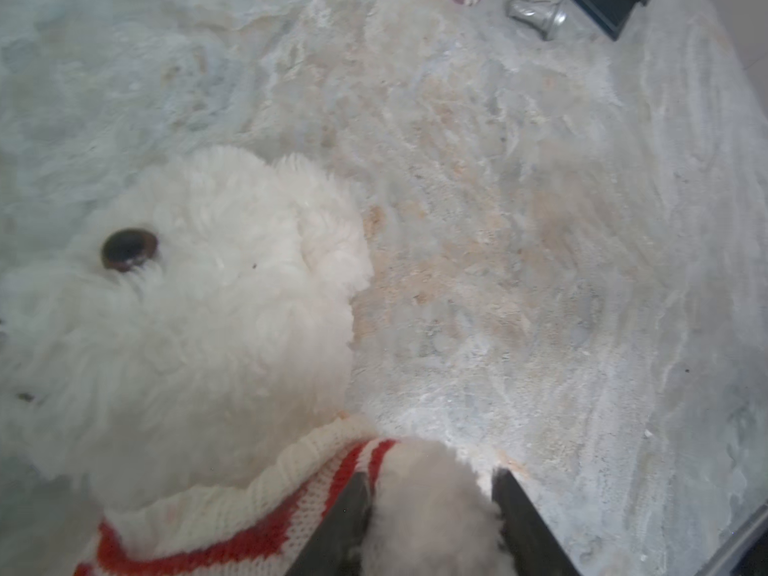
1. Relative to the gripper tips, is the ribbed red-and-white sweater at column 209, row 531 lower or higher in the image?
lower
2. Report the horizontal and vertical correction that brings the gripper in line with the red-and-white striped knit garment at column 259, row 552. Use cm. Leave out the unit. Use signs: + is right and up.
(-4.6, -1.1)
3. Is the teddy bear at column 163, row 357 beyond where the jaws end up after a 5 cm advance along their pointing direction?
no
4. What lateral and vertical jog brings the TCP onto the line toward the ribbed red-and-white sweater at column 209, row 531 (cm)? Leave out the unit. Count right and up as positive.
(-6.6, -1.7)
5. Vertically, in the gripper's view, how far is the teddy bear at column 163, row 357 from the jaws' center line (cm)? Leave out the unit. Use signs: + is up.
+2.1
